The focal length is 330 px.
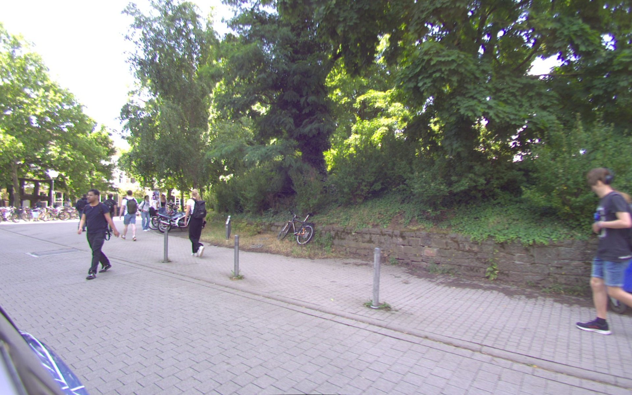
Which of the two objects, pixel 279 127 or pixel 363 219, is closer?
pixel 363 219

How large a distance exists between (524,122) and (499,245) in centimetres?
218

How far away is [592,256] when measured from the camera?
4.87 metres

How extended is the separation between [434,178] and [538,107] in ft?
8.09

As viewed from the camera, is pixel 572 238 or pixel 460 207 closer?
pixel 572 238

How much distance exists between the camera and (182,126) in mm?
16425

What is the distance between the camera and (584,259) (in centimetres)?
493

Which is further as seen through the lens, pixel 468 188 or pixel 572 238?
pixel 468 188

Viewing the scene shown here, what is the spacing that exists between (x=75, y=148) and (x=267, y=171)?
97.4 feet

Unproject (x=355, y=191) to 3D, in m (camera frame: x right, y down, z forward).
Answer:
(1.32, -0.15, 9.68)

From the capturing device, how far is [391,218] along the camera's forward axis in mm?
8270

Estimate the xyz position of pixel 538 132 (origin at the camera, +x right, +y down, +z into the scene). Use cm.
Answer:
(429, -118, 619)

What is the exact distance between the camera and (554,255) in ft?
17.1

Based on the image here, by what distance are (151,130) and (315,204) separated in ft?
29.8

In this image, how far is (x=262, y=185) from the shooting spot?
43.8 ft

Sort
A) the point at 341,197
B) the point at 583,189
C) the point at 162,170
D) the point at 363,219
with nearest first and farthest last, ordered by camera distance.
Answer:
the point at 583,189, the point at 363,219, the point at 341,197, the point at 162,170

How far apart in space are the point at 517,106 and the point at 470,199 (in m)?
2.08

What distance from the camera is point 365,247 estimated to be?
813 centimetres

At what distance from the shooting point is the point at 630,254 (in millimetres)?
4047

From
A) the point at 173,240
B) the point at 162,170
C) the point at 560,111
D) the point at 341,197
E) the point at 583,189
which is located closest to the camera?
the point at 583,189

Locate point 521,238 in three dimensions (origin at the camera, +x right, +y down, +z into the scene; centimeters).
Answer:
(357, 69, 556)

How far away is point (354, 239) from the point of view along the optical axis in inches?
331

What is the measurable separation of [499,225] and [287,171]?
326 inches
